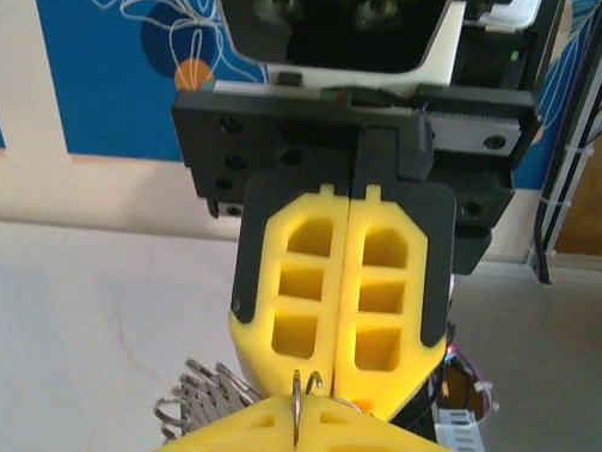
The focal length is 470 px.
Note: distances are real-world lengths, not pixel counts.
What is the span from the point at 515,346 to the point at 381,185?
0.576m

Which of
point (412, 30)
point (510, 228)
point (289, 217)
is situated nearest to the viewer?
point (412, 30)

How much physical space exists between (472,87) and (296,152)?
2.09 inches

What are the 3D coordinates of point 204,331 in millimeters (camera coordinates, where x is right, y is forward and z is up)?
(-125, 603, -137)

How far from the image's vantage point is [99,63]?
0.709m

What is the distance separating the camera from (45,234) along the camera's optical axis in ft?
2.598

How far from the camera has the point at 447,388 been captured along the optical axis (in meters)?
0.537

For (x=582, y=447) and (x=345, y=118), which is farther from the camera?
(x=582, y=447)

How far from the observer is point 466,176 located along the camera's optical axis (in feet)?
0.476

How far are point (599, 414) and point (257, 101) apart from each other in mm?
571

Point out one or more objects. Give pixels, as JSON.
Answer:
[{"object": "keyring", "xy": [300, 389]}, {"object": "keys", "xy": [197, 391]}]

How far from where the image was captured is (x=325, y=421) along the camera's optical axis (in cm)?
8.0

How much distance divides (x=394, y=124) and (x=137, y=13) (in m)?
0.663

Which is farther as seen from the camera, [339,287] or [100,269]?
[100,269]

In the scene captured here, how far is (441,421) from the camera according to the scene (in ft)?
1.636

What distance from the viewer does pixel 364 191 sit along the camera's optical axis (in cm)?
11.7

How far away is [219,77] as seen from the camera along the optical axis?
70.1cm

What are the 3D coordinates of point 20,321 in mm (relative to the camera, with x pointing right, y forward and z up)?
(-371, 604, -126)
